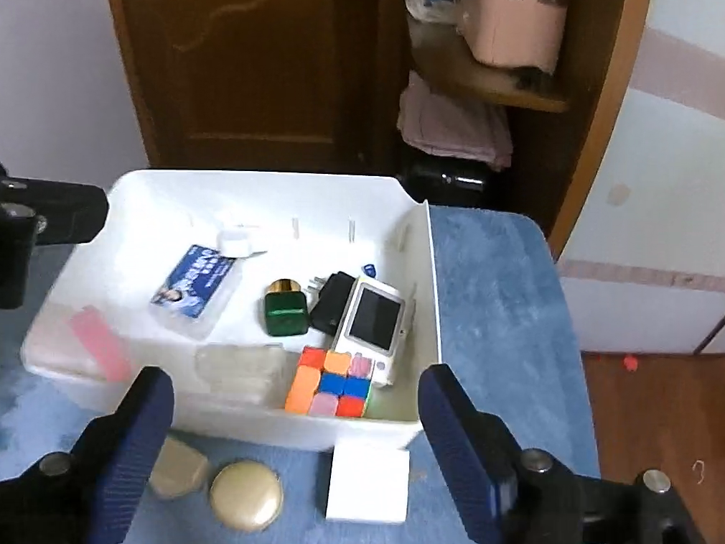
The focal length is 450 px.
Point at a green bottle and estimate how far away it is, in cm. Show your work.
Position in the image: (286, 308)
Endpoints: (285, 279), (285, 336)
Span in pixels = 336 - 279 = 57 px
Actual span ~ 5.1 cm
Distance from the camera = focal length * actual span / span in pixels = 450 * 5.1 / 57 = 40.3 cm
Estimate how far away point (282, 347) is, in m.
0.39
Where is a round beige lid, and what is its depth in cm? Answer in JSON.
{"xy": [245, 495], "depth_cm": 28.1}
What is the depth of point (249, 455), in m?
0.32
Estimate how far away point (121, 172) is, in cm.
144.1
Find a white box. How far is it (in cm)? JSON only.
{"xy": [368, 481], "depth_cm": 27.3}
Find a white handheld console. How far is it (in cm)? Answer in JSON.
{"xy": [372, 324], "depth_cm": 35.8}
